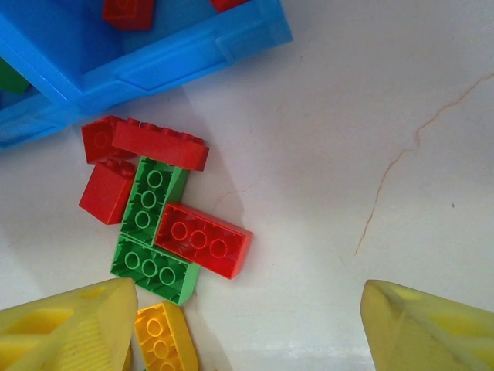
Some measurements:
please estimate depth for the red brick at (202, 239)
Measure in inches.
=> roughly 8.4 in
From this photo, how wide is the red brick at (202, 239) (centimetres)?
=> roughly 3.4 cm
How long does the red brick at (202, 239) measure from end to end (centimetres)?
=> roughly 6.6 cm
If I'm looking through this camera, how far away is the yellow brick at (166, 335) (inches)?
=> roughly 8.6 in
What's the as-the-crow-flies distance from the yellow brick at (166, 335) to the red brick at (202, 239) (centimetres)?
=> roughly 7.6 cm
